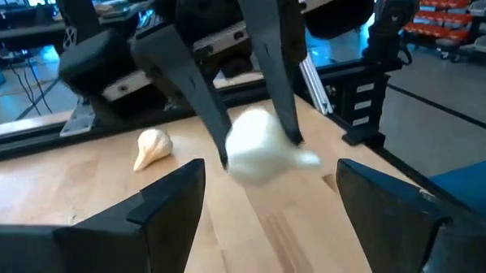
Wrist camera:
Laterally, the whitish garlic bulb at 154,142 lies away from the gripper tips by 14.2 centimeters to the left.
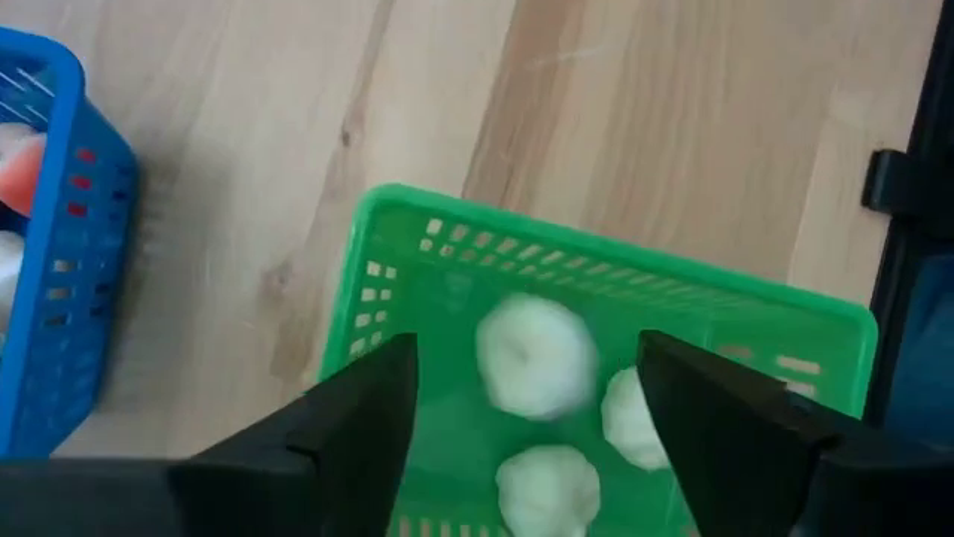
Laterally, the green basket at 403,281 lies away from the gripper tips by 3.7 centimeters to the left.
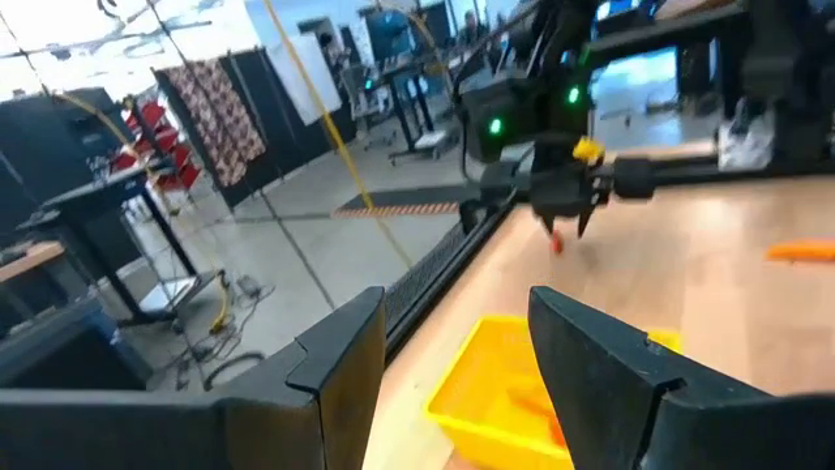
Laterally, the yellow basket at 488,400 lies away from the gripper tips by 4.5 centimeters to the right.
